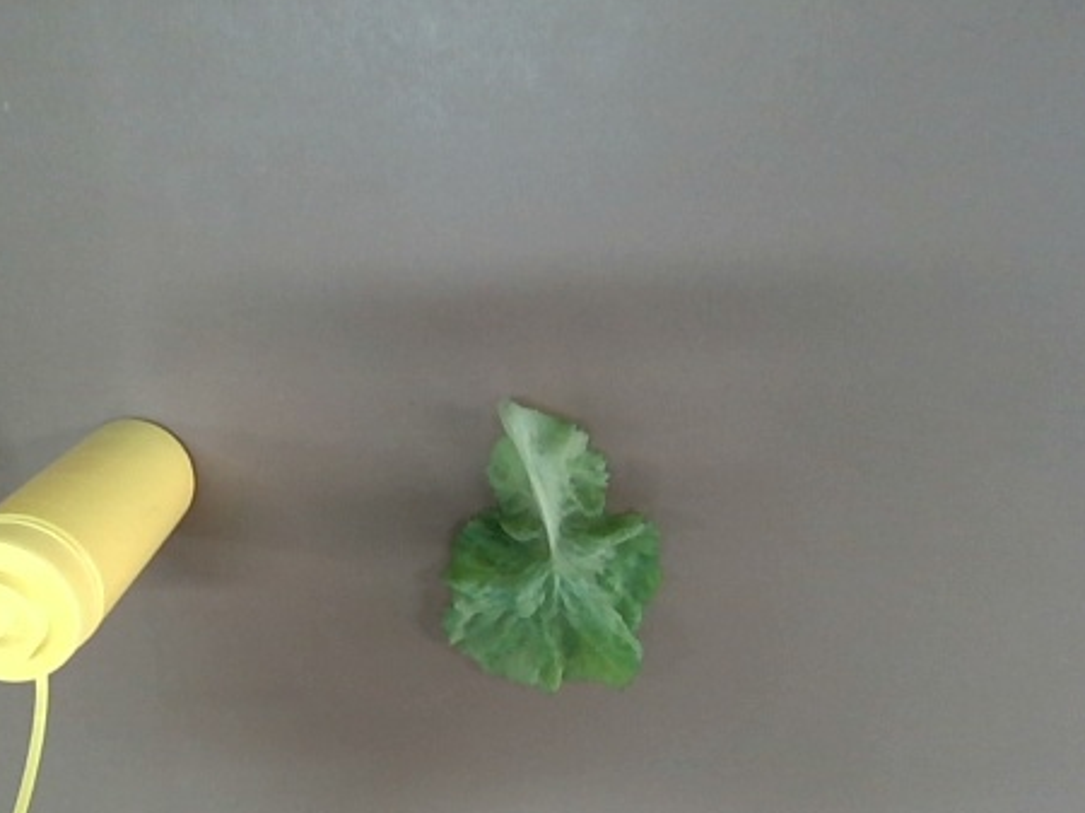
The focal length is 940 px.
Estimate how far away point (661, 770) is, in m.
0.56
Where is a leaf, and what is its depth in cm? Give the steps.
Pixel: (553, 575)
Edges: (465, 525), (655, 588)
Size in pixels = sqrt((655 - 465)^2 + (588 - 525)^2) = 200 px
Actual size: about 10.9 cm
Depth = focal length * actual size / size in pixels = 940 * 10.9 / 200 = 51.2 cm
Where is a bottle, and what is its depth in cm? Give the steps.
Pixel: (22, 587)
Edges: (5, 501), (111, 607)
Size in pixels = sqrt((111 - 5)^2 + (607 - 501)^2) = 150 px
Actual size: about 6.0 cm
Depth = focal length * actual size / size in pixels = 940 * 6.0 / 150 = 37.6 cm
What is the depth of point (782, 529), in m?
0.49
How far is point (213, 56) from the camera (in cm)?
42.7
